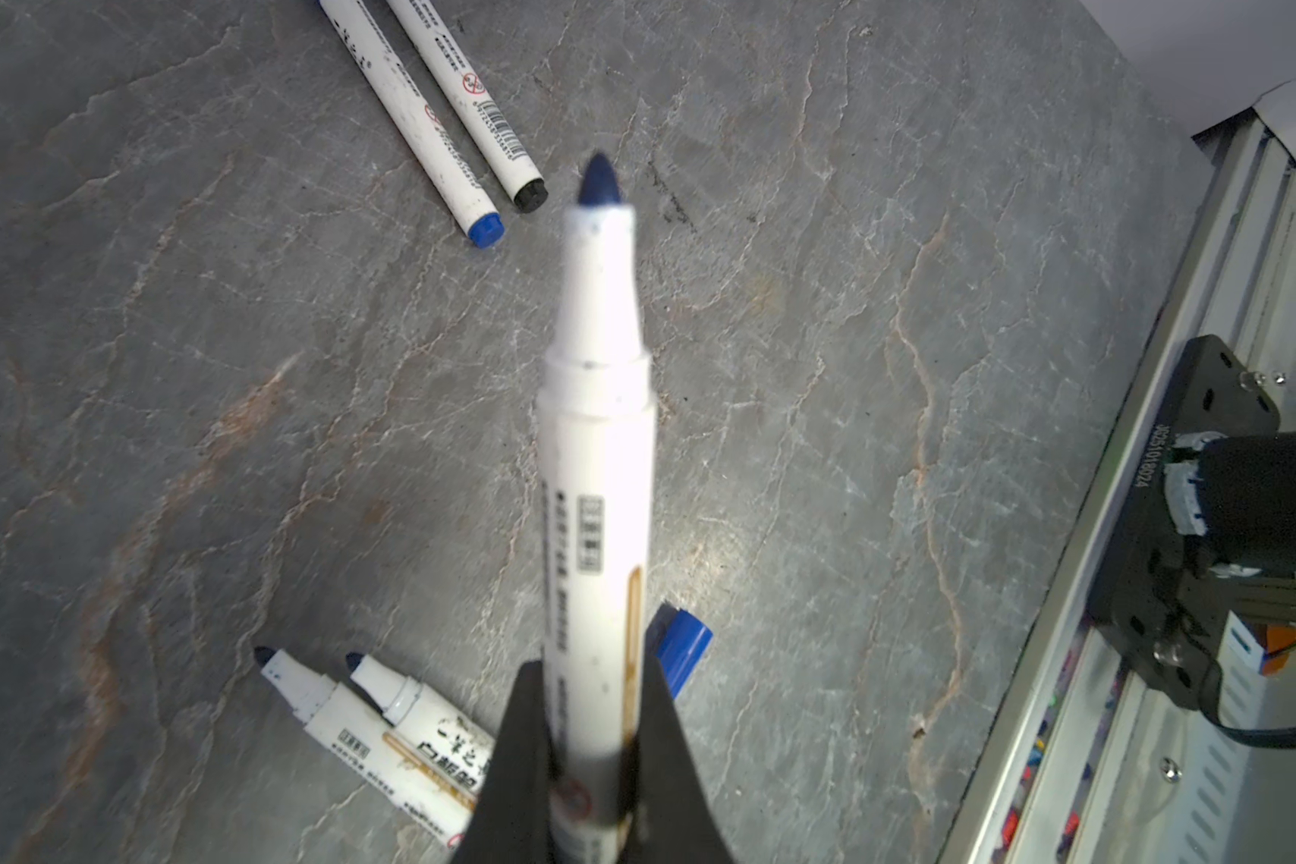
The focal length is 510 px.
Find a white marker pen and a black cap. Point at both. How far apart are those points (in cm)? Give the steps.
White marker pen: at (596, 397), depth ≈ 5.3 cm
Black cap: at (530, 195), depth ≈ 19.4 cm
Offset in the image plane ≈ 7.5 cm
Depth offset = 19.4 − 5.3 = 14.1 cm
Straight-line distance = √(offset in the image plane² + depth offset²) = √(7.5² + 14.1²) = 16.0 cm
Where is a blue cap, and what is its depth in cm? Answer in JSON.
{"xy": [687, 634], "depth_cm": 17.9}
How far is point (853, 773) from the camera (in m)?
0.20
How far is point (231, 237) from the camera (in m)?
0.17
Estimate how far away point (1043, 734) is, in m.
0.23
